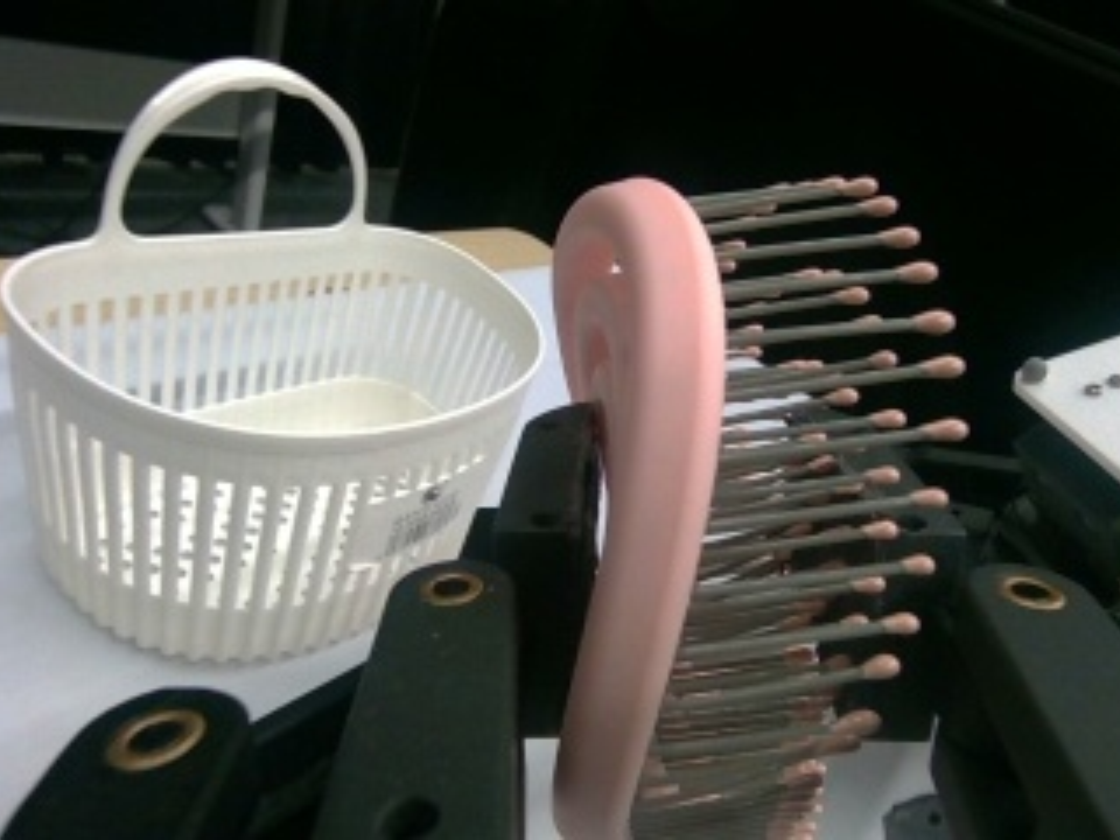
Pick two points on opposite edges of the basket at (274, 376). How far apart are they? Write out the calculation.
Real size ≈ 16.5 cm
Edges: (50, 565), (404, 231)
Size in the image = √((404 - 50)² + (565 - 231)²) = 487 px
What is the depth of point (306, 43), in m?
1.979
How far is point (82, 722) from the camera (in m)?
0.213
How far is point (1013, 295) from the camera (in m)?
1.211
